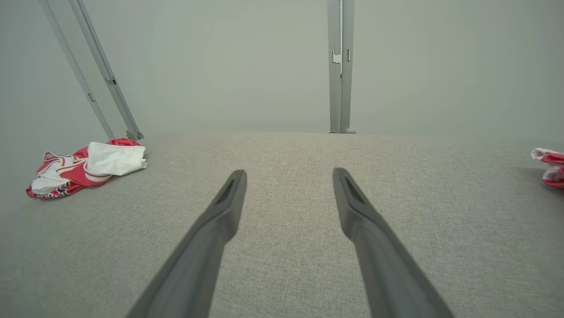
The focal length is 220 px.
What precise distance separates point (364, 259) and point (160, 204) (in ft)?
1.08

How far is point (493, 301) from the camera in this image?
164 mm

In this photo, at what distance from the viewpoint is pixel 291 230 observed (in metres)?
0.25

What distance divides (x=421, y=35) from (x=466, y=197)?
53.6cm

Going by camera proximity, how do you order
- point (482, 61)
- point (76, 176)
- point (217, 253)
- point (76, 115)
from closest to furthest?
1. point (217, 253)
2. point (76, 176)
3. point (482, 61)
4. point (76, 115)

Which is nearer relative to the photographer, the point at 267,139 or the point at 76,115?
the point at 267,139

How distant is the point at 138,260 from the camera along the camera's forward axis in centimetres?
24.8

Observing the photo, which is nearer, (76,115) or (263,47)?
(263,47)

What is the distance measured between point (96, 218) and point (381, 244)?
404mm

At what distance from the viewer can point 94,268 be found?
0.818ft

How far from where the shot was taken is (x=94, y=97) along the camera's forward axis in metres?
0.93

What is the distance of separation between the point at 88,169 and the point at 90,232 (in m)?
0.16

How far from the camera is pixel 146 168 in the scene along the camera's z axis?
42.9cm

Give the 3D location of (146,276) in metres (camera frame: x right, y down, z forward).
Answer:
(-0.147, 0.128, 0.231)

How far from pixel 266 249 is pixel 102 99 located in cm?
114.3

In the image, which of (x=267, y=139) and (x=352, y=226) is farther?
(x=267, y=139)

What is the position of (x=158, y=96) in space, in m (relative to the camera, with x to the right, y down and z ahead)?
(-0.553, -0.277, 0.973)

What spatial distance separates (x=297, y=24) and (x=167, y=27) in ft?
1.62

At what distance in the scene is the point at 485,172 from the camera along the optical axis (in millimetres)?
295

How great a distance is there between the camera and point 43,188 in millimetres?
379

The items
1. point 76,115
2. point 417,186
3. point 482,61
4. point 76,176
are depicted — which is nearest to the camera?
point 417,186

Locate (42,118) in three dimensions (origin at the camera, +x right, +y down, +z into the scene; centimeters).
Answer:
(-88.6, -14.8, 76.1)

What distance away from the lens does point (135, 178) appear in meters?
0.40
